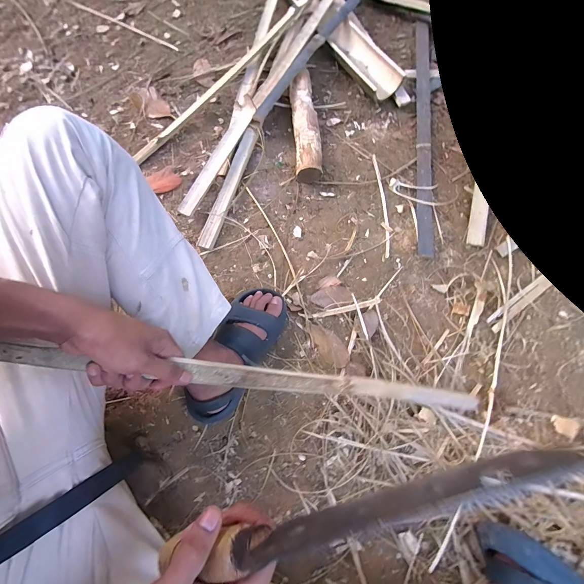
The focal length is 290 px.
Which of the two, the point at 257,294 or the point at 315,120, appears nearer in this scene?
the point at 257,294

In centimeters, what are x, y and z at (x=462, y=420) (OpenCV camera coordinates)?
(32.1, 24.2, 55.1)

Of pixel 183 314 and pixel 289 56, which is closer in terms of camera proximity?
pixel 183 314

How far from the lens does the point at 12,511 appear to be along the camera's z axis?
27.1 centimetres

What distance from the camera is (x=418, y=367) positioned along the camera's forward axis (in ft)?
1.930

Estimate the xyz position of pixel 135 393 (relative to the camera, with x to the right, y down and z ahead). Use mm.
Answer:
(-300, 193, 559)

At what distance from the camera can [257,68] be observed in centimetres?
74.7

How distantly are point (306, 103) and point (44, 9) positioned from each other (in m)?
0.858

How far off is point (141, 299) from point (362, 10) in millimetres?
1060

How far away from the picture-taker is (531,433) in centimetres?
55.7

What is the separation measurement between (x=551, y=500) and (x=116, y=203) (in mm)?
819

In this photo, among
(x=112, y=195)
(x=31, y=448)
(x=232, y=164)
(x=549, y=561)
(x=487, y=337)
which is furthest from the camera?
(x=232, y=164)

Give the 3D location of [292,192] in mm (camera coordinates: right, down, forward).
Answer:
(1, -238, 702)

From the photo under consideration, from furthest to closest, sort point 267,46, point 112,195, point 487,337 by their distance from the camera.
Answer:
1. point 267,46
2. point 487,337
3. point 112,195

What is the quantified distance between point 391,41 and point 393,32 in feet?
0.114

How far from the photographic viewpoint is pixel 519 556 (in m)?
0.418

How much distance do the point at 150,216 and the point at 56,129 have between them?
0.129 metres

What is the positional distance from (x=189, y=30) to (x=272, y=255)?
2.456 feet

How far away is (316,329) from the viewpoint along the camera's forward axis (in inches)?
23.83

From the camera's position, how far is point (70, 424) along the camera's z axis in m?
0.326

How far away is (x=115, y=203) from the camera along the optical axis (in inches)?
14.30

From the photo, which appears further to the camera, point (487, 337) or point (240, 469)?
point (487, 337)

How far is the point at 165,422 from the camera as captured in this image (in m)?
0.550
